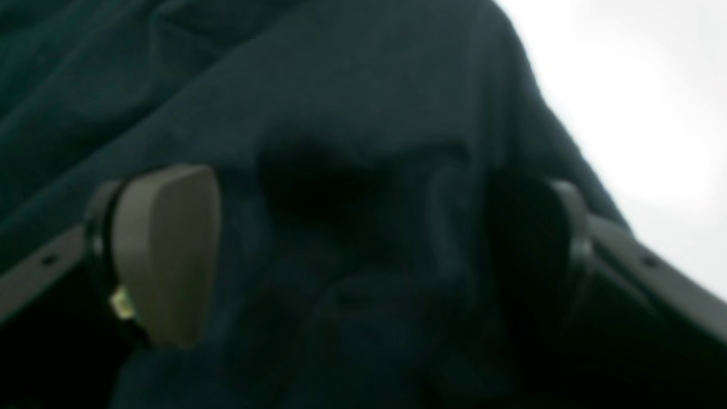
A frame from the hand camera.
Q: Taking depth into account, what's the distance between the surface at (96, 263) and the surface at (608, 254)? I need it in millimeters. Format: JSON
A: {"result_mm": 81}
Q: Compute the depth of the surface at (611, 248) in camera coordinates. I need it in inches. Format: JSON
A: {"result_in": 2.7}
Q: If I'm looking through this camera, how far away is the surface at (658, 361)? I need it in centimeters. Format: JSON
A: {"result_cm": 6.2}
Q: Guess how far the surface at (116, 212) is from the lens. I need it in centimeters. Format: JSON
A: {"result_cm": 6.9}
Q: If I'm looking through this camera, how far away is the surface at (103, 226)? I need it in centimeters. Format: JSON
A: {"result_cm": 6.7}
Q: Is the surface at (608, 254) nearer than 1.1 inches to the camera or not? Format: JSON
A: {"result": false}
